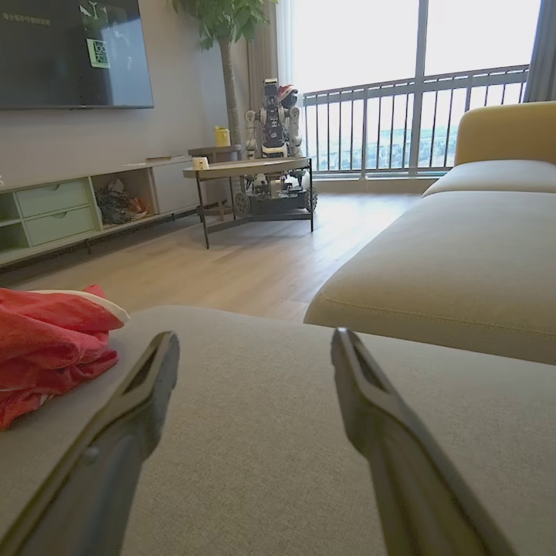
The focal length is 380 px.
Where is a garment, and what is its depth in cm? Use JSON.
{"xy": [22, 348], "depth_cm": 34.0}
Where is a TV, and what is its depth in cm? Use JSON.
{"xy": [57, 56], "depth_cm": 222.4}
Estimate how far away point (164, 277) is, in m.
1.956
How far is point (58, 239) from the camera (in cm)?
216.2
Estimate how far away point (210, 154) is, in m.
3.089
